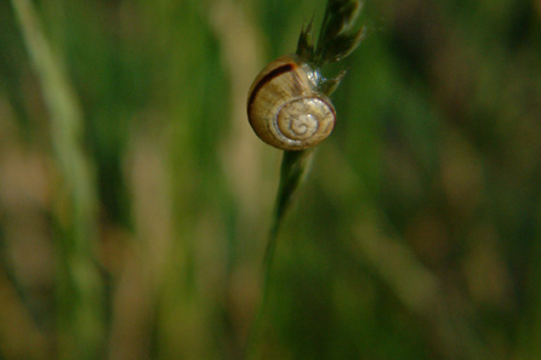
distance camera to the snail shell at x=290, y=106: 12.5 cm
gripper opening for the snail shell at x=290, y=106: 1.2 cm
